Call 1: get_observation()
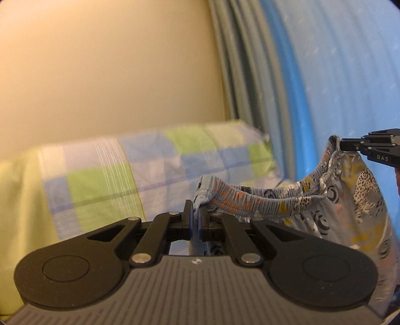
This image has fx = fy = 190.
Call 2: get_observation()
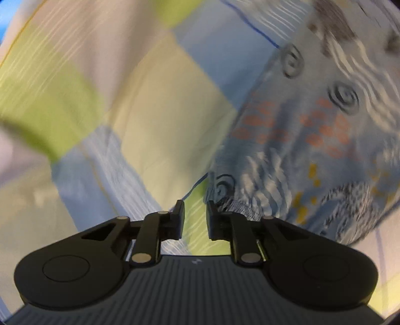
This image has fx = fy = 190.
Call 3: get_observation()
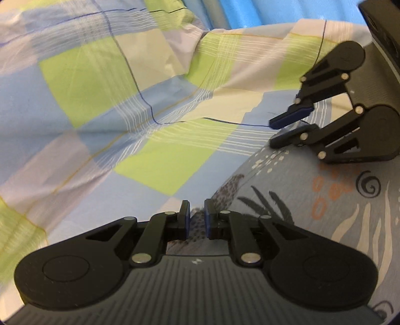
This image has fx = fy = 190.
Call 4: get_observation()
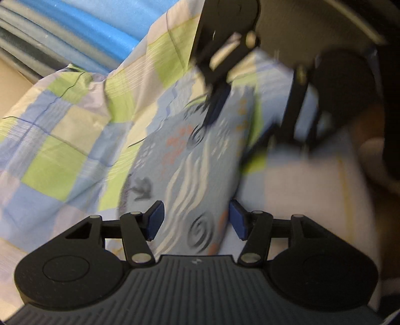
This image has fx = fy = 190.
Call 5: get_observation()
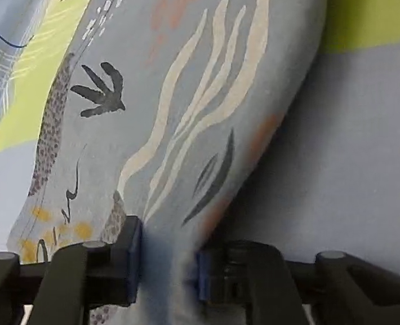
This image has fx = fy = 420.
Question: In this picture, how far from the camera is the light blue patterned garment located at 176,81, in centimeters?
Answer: 17.2 cm

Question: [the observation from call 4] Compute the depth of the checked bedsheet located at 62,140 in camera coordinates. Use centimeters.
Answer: 45.7 cm

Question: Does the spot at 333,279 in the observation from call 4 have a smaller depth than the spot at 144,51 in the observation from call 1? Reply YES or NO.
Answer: YES

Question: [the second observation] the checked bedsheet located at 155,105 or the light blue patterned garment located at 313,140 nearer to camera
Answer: The light blue patterned garment

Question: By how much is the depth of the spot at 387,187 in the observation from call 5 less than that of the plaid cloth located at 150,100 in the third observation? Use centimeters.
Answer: 27.4 cm

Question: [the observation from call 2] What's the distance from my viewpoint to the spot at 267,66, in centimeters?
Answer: 16.2 cm

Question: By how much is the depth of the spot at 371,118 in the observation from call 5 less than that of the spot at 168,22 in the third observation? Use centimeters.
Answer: 28.8 cm

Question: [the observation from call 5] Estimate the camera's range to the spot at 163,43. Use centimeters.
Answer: 19.2 cm

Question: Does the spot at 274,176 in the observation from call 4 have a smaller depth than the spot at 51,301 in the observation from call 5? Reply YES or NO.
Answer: NO

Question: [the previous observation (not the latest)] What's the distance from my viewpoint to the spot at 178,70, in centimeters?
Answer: 46.6 cm

